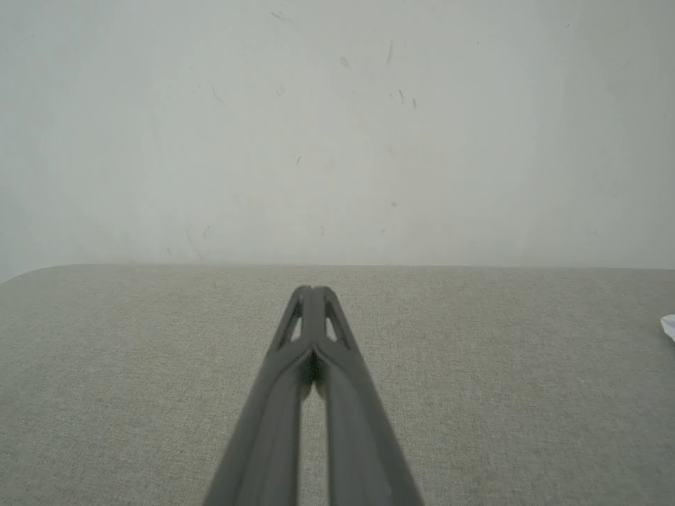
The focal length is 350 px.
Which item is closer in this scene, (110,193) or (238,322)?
(238,322)

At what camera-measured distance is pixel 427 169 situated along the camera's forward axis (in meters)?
0.548

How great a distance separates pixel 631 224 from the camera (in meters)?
0.554

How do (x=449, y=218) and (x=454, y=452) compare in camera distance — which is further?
(x=449, y=218)

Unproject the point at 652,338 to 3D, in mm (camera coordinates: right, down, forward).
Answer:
(281, 76, 309)

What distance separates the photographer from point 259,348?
326 millimetres

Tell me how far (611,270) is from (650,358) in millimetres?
176

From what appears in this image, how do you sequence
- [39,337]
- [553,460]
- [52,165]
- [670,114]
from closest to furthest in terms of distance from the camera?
[553,460] → [39,337] → [670,114] → [52,165]

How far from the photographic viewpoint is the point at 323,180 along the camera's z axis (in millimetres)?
570

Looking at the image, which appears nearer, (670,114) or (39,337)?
(39,337)

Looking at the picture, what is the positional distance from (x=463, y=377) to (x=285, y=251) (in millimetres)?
414

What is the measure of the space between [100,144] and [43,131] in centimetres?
10.7

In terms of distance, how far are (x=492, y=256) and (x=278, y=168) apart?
0.385 m

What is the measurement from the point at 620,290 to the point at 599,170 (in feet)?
0.733

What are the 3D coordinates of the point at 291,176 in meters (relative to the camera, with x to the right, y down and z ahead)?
(-0.076, -0.124, 0.572)

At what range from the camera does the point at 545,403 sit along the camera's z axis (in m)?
0.253

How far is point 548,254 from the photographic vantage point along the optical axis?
58.4 centimetres

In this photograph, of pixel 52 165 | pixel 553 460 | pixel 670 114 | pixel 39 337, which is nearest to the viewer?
pixel 553 460

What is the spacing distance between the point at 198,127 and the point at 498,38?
441 millimetres

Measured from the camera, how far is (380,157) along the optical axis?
547 millimetres

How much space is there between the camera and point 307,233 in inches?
24.05

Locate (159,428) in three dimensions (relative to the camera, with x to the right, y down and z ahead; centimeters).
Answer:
(-13.3, 13.1, 24.2)

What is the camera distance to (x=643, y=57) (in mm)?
465
